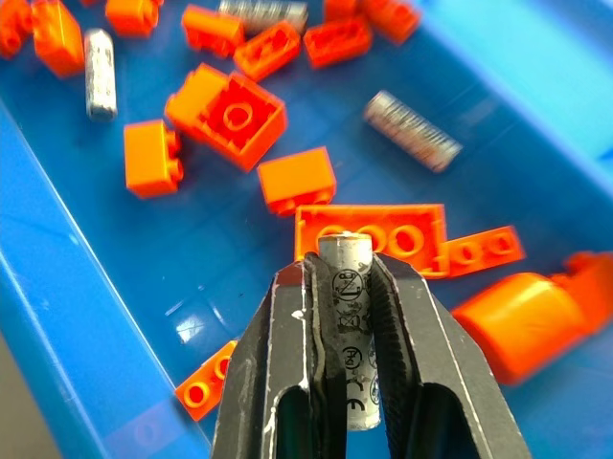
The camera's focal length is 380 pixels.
From where the picture was taken, pixel 510,370 is about 12.3 centimeters away.
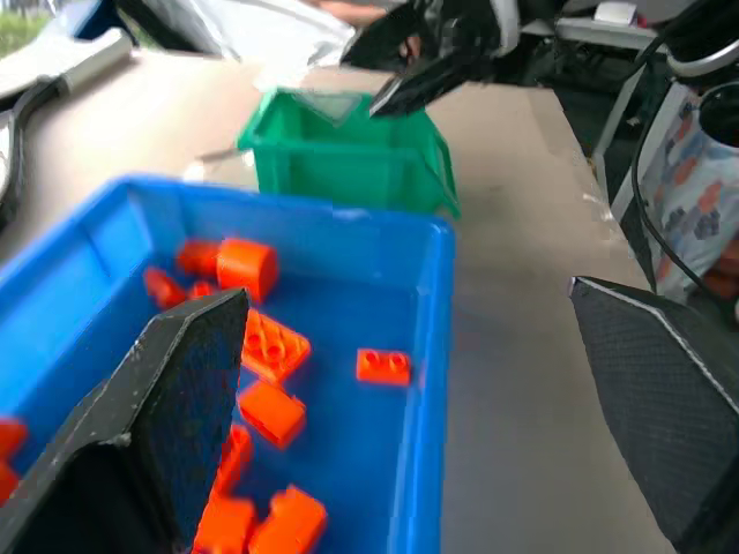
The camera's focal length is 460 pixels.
From where the picture was taken, pixel 268,372 is about 24.4 centimeters away.
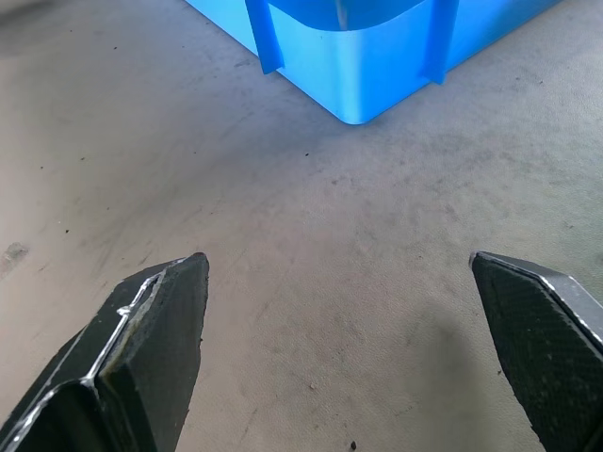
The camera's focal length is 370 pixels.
From where the picture was taken, pixel 320,341 is about 10.6 centimeters away.
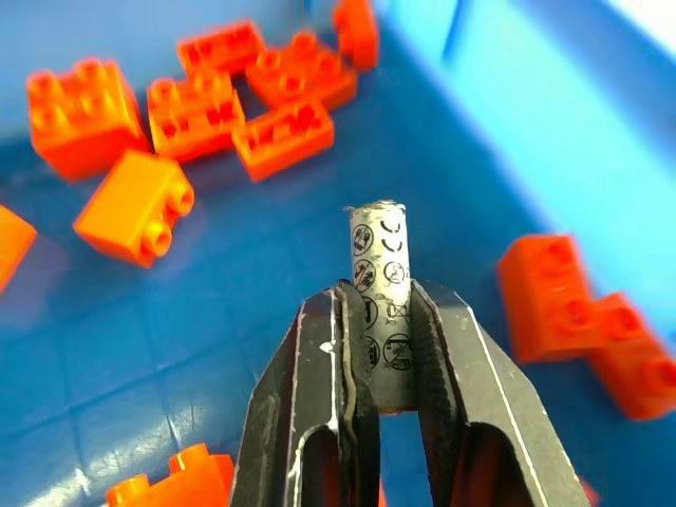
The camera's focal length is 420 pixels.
From where the picture was taken, pixel 626,316 is about 11.2 centimeters away.
